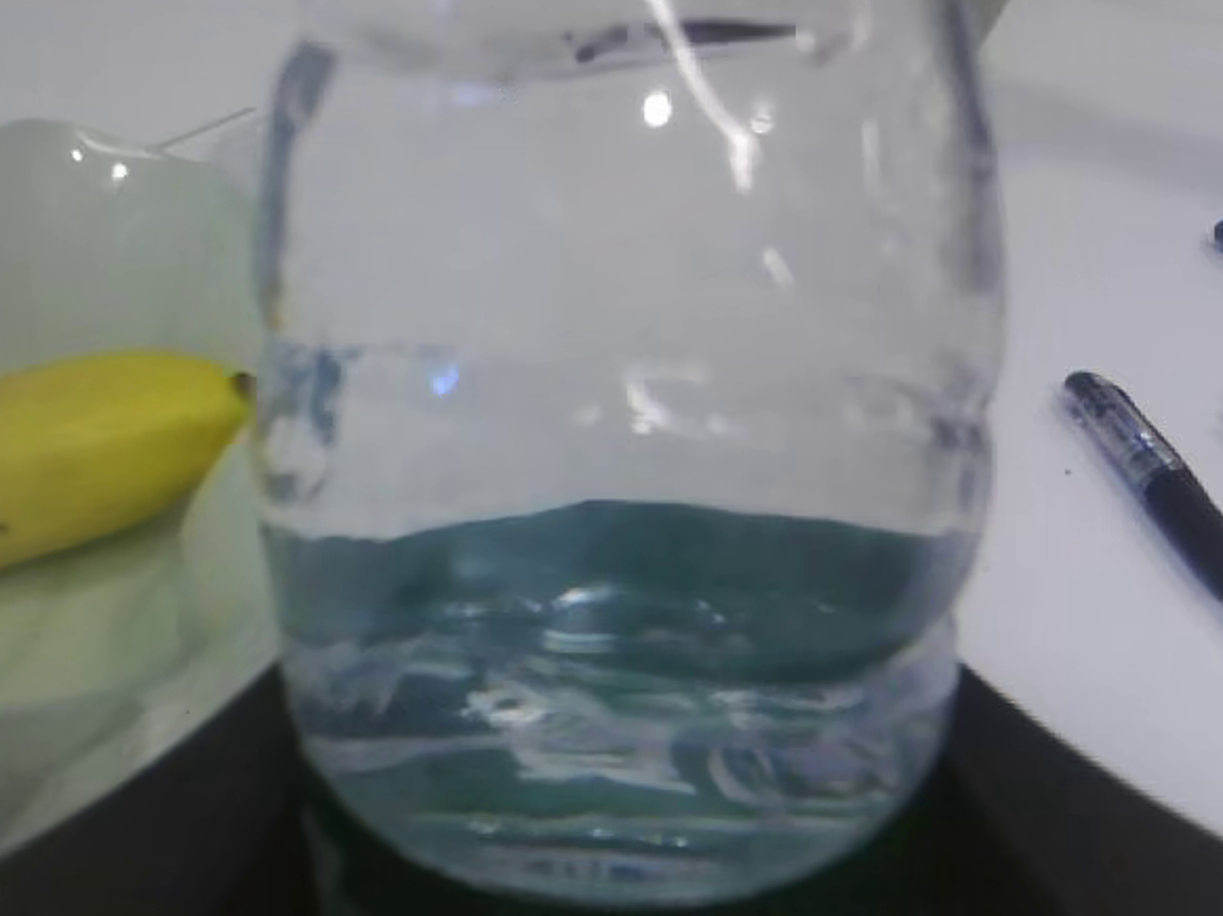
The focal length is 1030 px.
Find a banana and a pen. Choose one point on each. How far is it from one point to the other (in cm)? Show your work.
Banana: at (49, 458), depth ≈ 19.6 cm
Pen: at (1152, 468), depth ≈ 23.8 cm
Offset across the image ≈ 22.9 cm
Depth offset = 23.8 − 19.6 = 4.2 cm
Total distance = √(offset across the image² + depth offset²) = √(22.9² + 4.2²) = 23.3 cm
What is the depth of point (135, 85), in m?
0.42
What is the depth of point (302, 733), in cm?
8.5
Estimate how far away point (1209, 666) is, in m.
0.20
